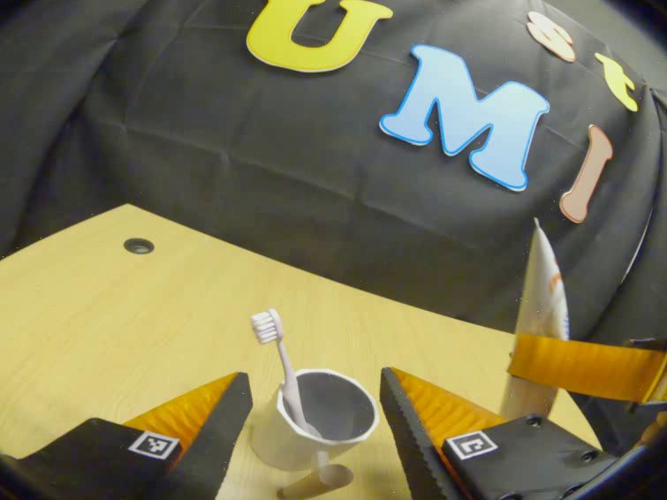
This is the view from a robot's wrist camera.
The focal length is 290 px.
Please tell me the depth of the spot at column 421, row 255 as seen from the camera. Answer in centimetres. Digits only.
61.4

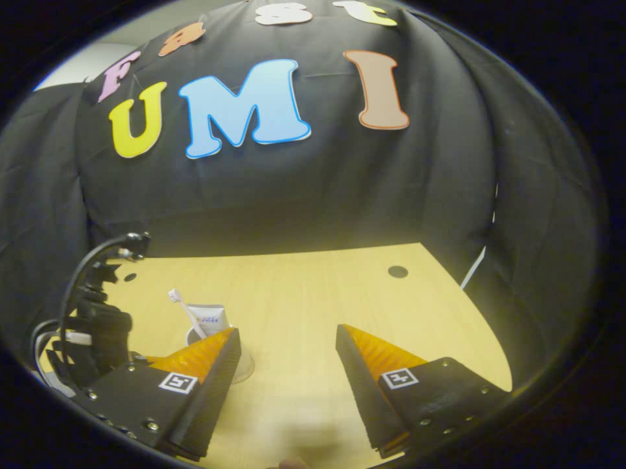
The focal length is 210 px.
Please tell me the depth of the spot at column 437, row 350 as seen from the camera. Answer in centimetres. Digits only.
30.1

